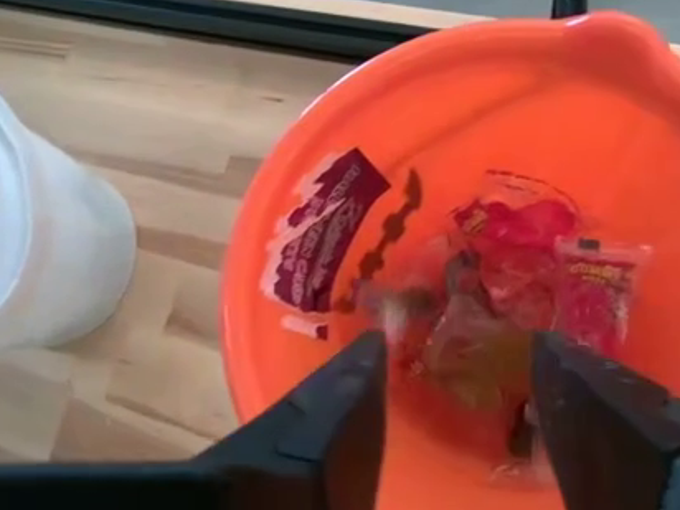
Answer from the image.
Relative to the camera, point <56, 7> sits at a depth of 40.1 centimetres.
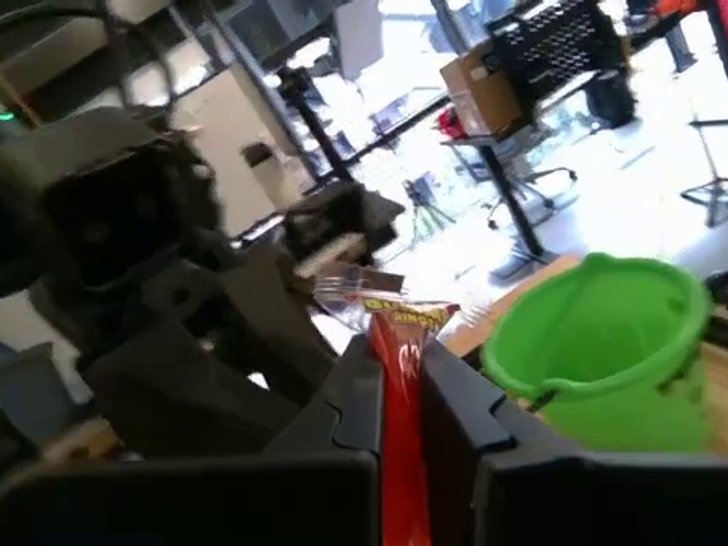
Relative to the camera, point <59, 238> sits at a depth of 14.7 centimetres.
